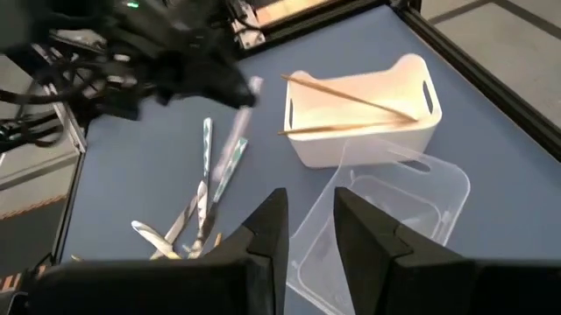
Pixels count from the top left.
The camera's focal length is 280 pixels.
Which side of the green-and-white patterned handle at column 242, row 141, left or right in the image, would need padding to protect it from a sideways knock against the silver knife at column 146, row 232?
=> left
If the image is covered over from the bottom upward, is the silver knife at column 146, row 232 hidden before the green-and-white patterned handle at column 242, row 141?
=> yes
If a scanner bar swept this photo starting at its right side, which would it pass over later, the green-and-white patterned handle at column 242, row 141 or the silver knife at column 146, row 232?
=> the silver knife
